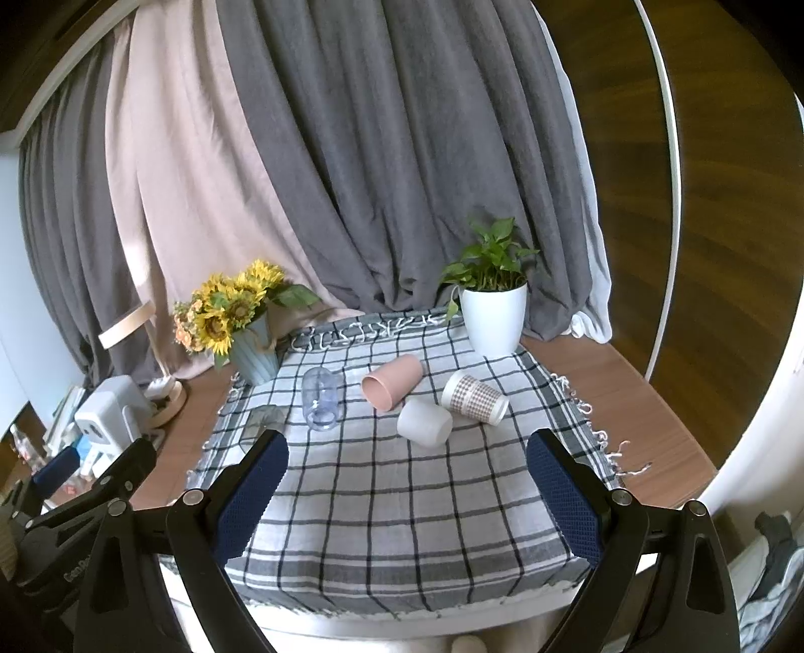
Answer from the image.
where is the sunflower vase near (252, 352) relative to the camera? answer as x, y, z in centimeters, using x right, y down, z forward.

(-34.1, 1.6, 62.8)

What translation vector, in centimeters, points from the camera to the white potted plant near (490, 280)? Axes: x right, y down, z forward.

(16.0, -12.5, 56.8)

